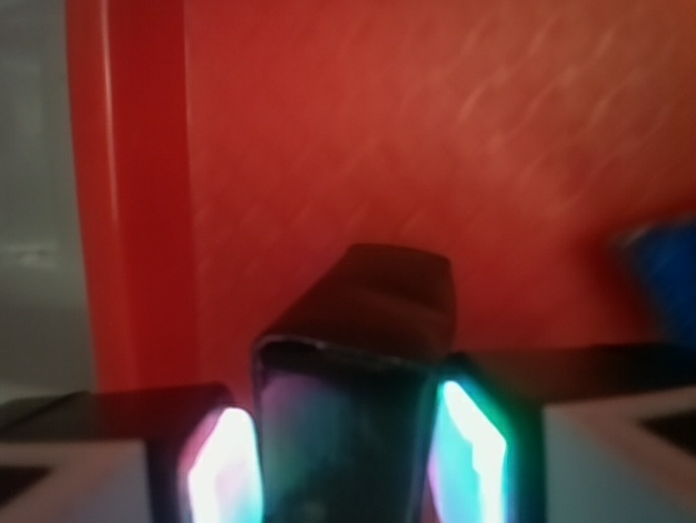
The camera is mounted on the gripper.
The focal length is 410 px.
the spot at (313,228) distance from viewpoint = 9 cm
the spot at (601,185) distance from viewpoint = 8 cm
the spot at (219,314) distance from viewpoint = 10 cm
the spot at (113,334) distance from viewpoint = 9 cm
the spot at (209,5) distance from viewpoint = 9 cm
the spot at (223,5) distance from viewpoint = 9 cm
